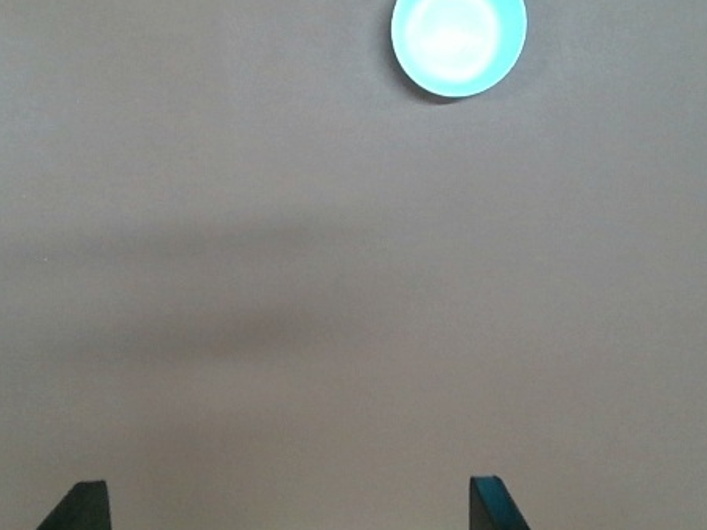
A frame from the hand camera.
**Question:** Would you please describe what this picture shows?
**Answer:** A round, light turquoise bowl-like object sits at the top of a plain greyish-brown surface, with two dark gripper fingertips at the bottom edge.

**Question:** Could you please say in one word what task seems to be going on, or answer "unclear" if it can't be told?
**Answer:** Unclear

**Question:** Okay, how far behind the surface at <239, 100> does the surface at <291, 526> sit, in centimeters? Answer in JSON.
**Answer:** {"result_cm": 10.2}

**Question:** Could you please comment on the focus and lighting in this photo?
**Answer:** The photo is slightly soft, with a bright overexposed patch near the top and faint shadows on the left.

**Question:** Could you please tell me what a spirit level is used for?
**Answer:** Checking whether a surface is level

